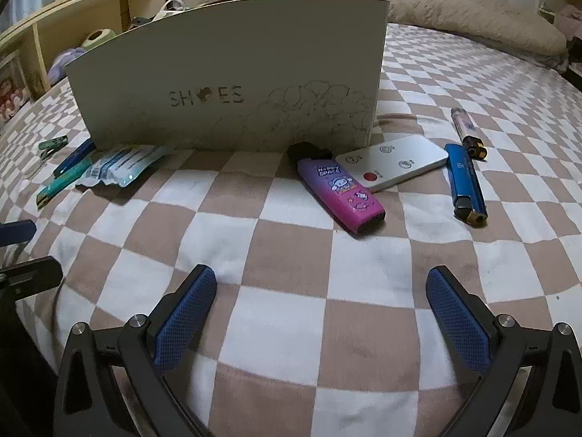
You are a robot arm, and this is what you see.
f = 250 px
Input: If the image were rotated 180 degrees in its own plane, which side of the blue lighter would the purple vape be on, right or left?
Output: right
Input: If the image were spun half a turn in its own plane, would the blue lighter lie to the right or left of the purple vape?
Output: left
Input: If you cut the picture in two and binned the half without the white remote, which half, left or right, did you bin?
Output: left
Input: Should a person facing the camera turn left to look at the white remote?
Output: yes
